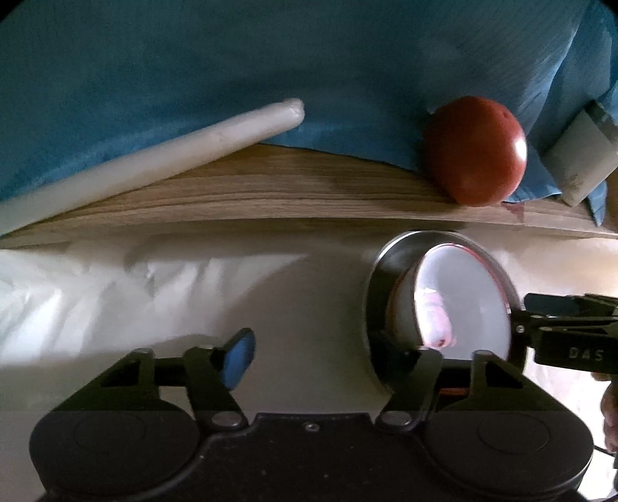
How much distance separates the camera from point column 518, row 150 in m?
0.129 metres

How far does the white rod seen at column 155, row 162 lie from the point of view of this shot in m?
0.132 metres

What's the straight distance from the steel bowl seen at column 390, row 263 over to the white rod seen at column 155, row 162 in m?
0.147 metres

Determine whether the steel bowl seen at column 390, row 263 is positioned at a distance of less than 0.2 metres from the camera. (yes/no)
Yes

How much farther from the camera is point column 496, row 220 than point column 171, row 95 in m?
0.044 metres

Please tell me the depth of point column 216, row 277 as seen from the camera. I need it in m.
0.191 metres

